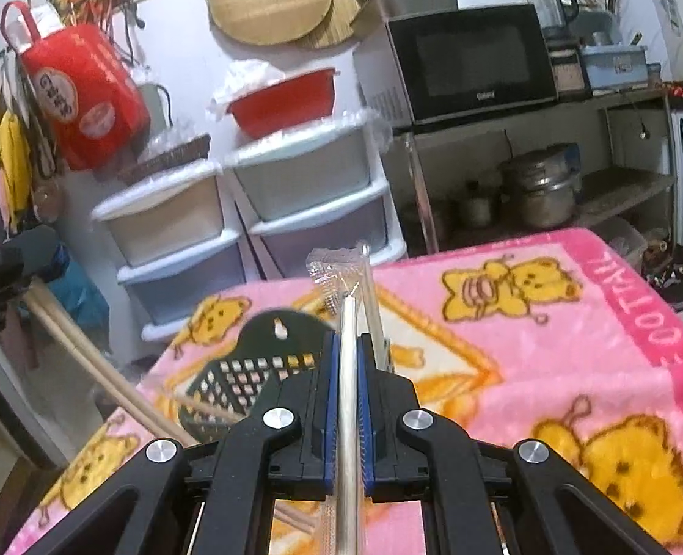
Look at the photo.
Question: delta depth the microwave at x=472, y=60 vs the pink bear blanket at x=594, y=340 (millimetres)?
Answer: The gap is 364 mm.

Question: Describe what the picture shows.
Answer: A black gripper holds a slender, pale stick-like item in front of a dark green perforated holder on a pink cloth with yellow bears, with plastic drawers, a microwave and pots behind.

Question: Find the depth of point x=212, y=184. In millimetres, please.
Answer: Maybe 807 mm.

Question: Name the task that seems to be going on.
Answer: handling chopsticks near a holder

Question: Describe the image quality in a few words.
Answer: somewhat soft and grainy, indoor lighting

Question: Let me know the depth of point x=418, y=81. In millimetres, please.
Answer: It's 744 mm away.

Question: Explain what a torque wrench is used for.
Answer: It tightens nuts and bolts to a specific torque.

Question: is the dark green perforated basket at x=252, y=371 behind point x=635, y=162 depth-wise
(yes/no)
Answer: no

